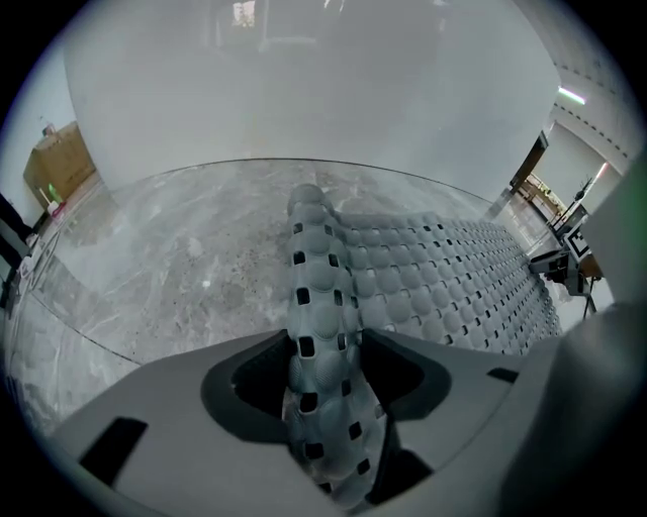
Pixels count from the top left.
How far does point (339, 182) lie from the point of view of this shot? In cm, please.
23.4

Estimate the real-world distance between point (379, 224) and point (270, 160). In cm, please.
24.5

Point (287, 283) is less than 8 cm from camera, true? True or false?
false

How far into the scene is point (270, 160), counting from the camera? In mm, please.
260

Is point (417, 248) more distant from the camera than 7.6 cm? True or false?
true

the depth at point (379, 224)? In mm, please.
178

